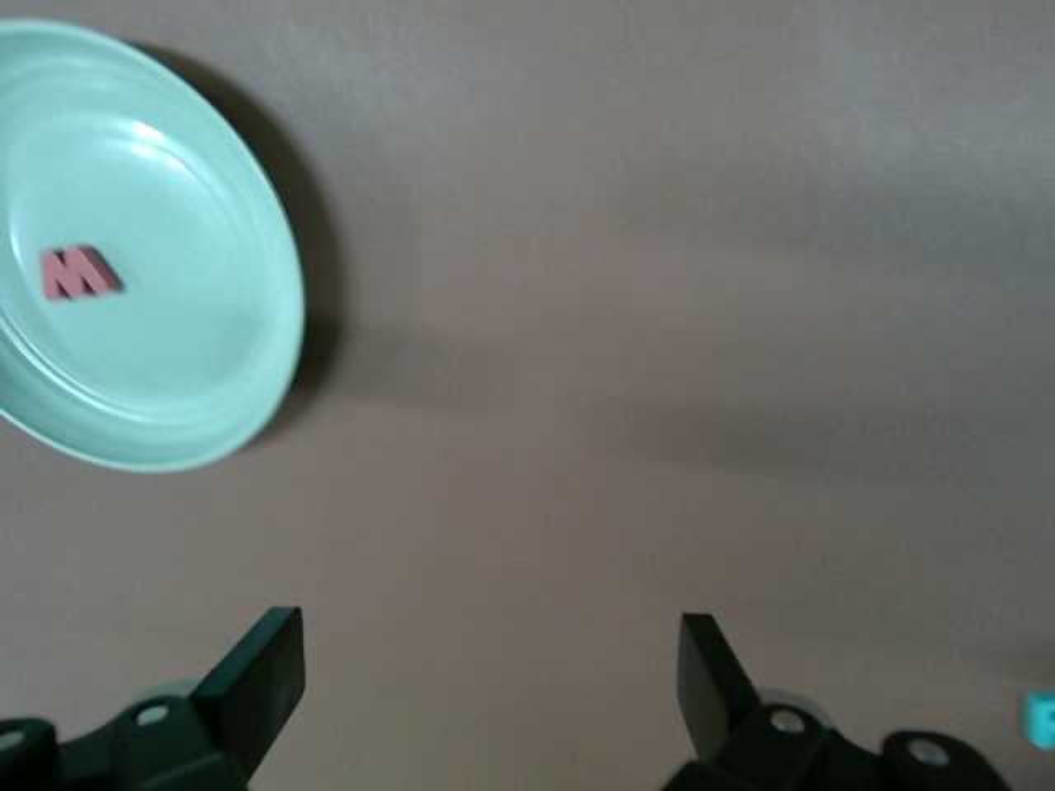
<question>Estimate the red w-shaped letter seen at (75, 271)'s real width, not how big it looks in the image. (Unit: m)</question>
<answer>0.023m</answer>
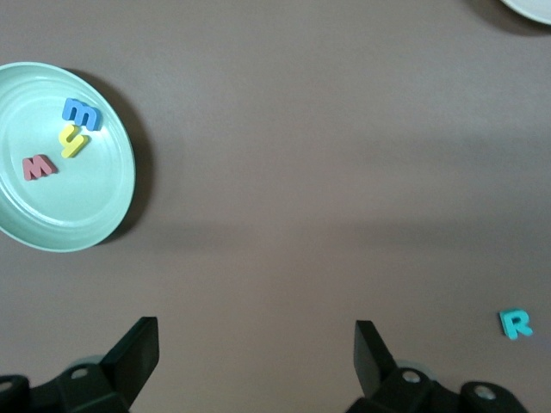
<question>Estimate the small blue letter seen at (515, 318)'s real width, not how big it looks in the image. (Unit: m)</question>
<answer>0.028m</answer>
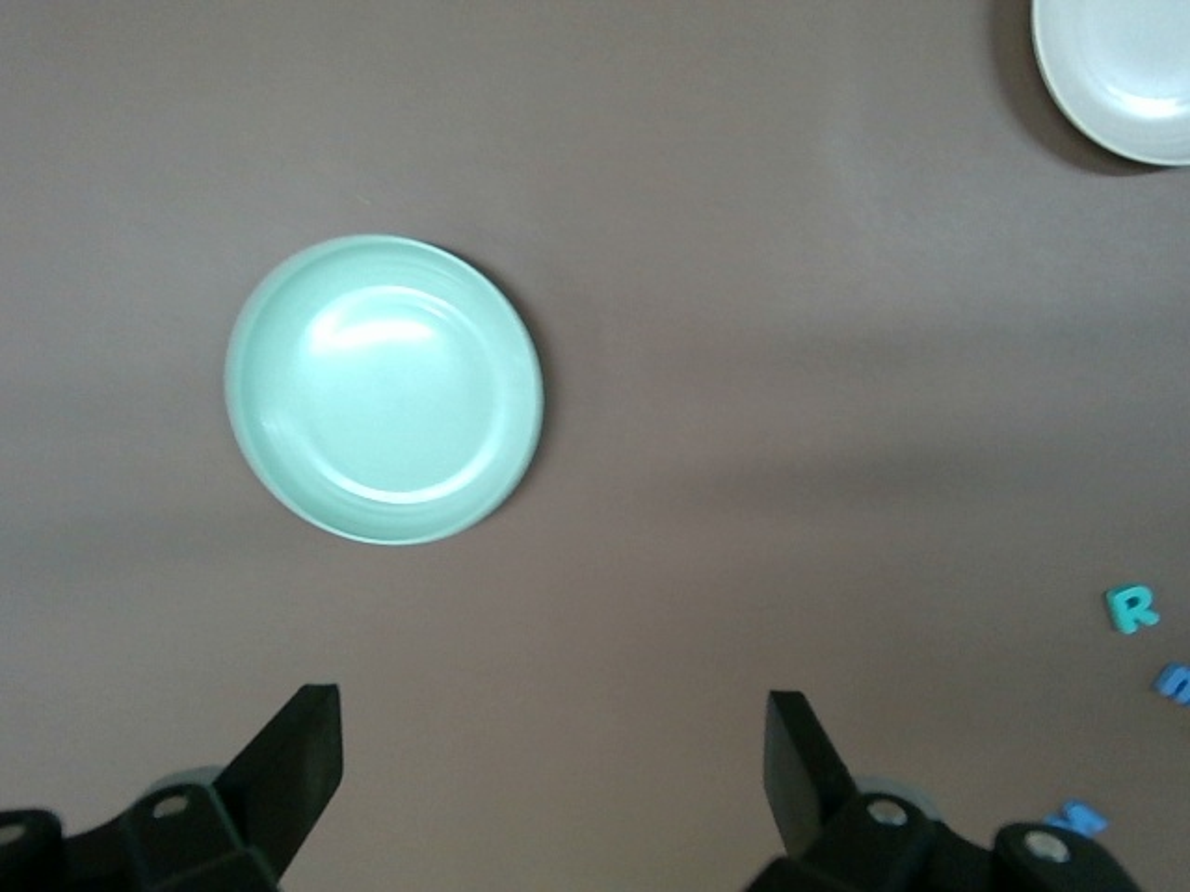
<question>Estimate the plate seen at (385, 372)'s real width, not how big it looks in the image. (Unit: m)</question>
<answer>0.203m</answer>
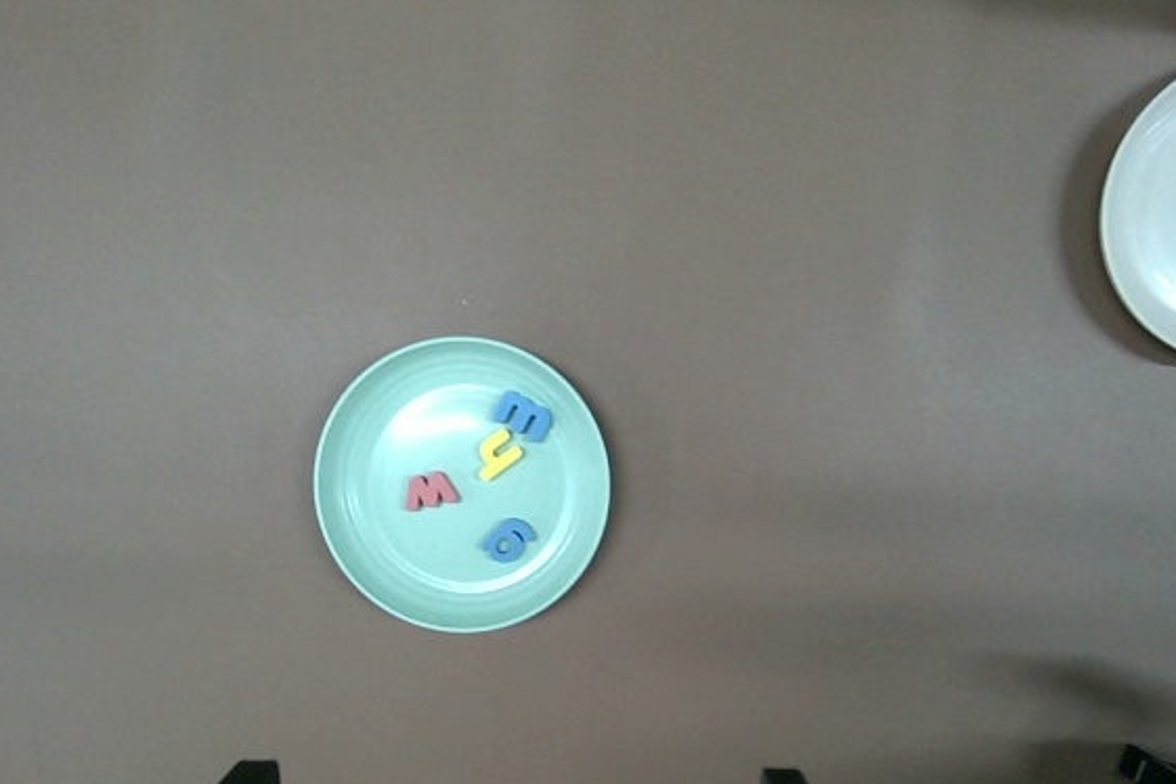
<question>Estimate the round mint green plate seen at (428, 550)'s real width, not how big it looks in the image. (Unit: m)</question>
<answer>0.199m</answer>
